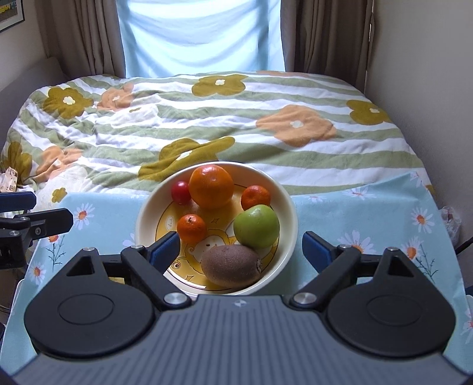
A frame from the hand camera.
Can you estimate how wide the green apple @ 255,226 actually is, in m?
0.051 m.
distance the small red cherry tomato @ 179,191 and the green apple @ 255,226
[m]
0.122 m.
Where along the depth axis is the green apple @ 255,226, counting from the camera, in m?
0.235 m.
